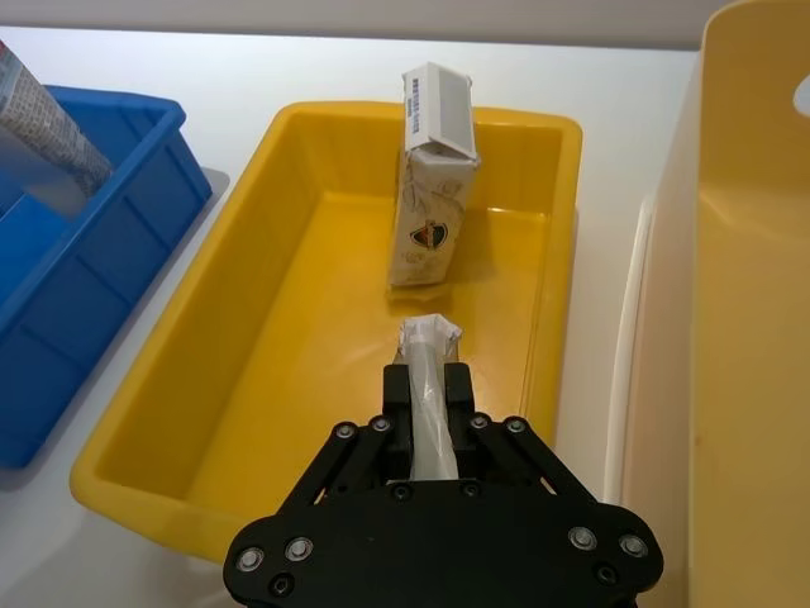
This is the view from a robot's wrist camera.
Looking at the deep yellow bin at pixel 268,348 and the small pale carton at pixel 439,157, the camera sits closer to the small pale carton.
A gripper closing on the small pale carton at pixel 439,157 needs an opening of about 3.3 cm.
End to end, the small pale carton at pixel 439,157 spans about 11.5 cm.
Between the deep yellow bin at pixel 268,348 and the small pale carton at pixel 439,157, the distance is 15.3 cm.
